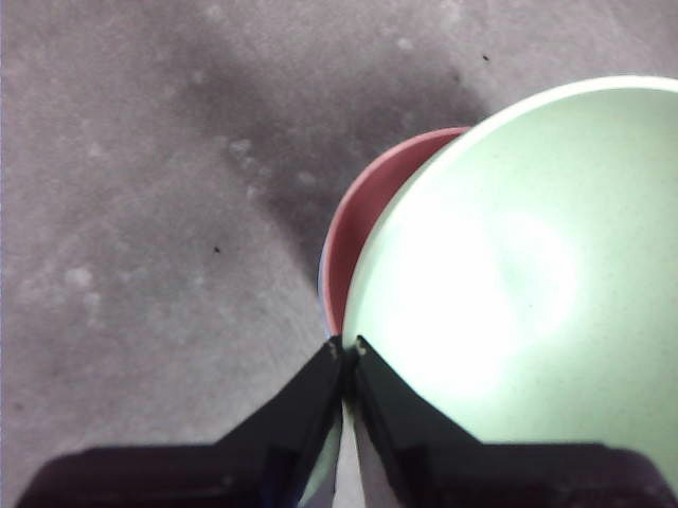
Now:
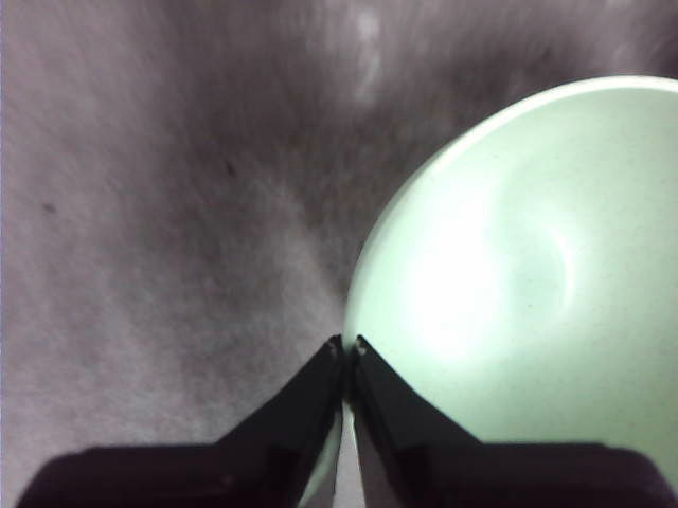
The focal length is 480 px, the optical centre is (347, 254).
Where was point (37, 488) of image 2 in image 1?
on the gripper
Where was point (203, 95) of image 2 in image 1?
out of view
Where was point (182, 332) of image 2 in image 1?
out of view
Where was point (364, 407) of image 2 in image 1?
on the gripper
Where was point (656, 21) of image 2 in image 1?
[292, 196]
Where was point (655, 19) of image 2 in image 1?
[291, 195]
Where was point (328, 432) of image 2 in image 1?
on the gripper
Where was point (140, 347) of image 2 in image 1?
out of view
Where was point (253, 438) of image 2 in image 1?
on the gripper
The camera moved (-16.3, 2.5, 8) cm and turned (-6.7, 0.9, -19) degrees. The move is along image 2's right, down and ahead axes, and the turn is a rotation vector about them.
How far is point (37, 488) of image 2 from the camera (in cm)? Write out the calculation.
In image 1: it moves with the camera, so can't triangulate
Depth ≈ 5.2 cm
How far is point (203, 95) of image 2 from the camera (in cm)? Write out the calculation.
In image 1: out of view, so can't triangulate
Depth ≈ 20.7 cm
